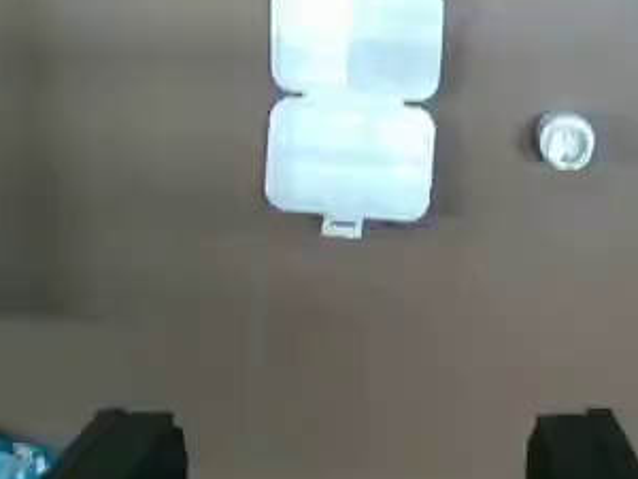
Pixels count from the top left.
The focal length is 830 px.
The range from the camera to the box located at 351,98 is 534 millimeters.
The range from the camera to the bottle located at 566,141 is 490 millimeters.
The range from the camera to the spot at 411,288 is 581 millimeters.
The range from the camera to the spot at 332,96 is 536 millimeters.
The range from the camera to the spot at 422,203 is 539 millimeters.
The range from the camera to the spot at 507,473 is 611 millimeters.
